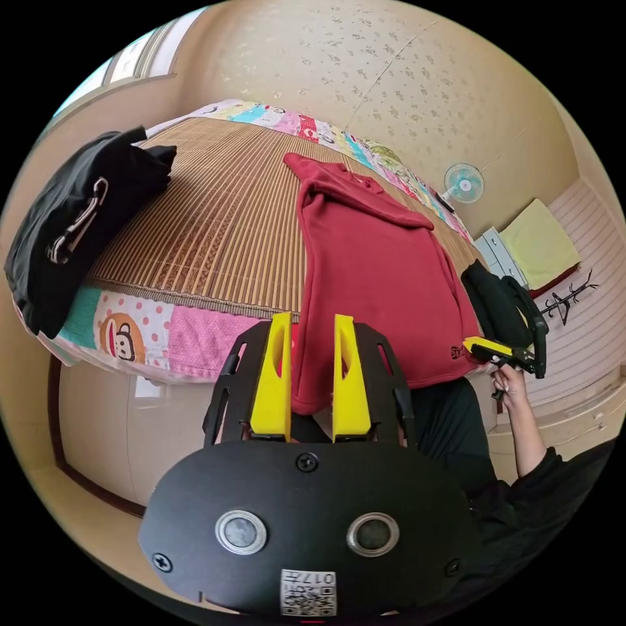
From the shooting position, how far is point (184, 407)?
0.516ft
